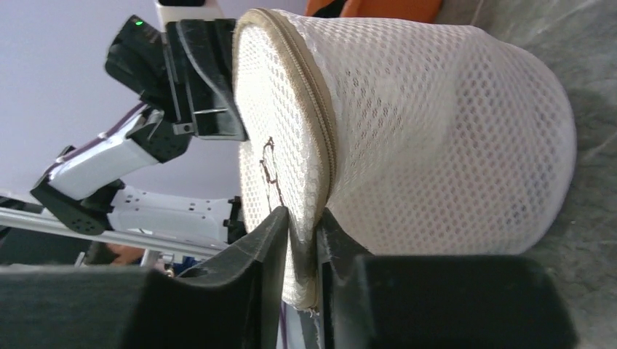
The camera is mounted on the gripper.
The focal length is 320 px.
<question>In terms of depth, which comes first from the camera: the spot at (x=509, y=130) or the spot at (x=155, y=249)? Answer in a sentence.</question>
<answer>Of the spot at (x=509, y=130) and the spot at (x=155, y=249), the one in front from the camera's view is the spot at (x=509, y=130).</answer>
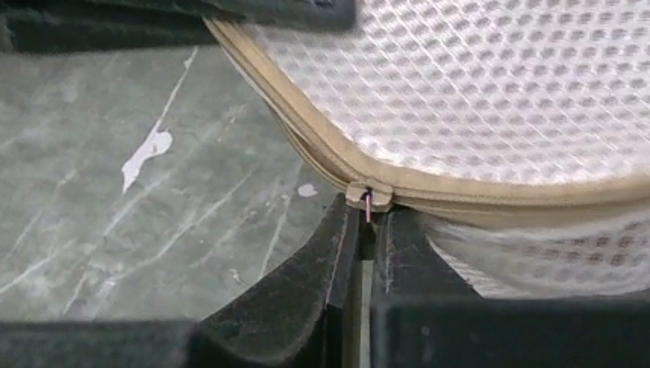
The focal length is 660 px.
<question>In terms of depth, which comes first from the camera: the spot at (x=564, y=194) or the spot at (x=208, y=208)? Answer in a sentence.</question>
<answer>Of the spot at (x=564, y=194) and the spot at (x=208, y=208), the one in front from the camera's view is the spot at (x=564, y=194).</answer>
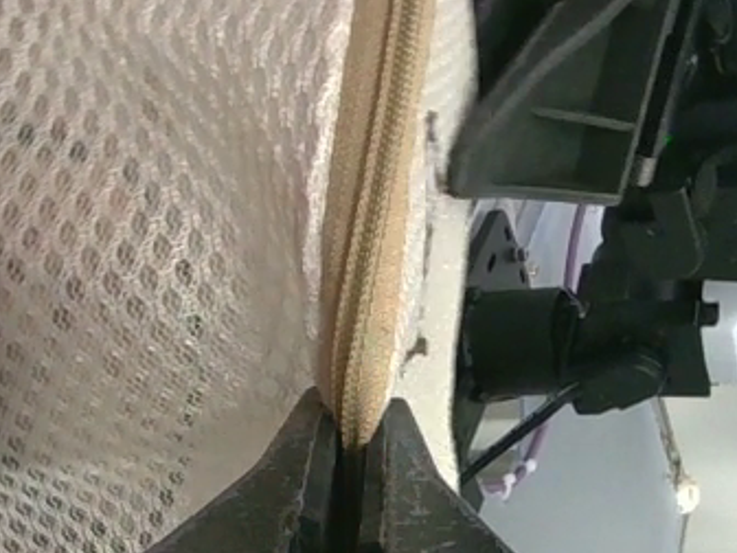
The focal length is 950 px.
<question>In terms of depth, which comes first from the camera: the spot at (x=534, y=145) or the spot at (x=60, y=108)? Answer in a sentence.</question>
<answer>Of the spot at (x=534, y=145) and the spot at (x=60, y=108), the one in front from the camera's view is the spot at (x=60, y=108).</answer>
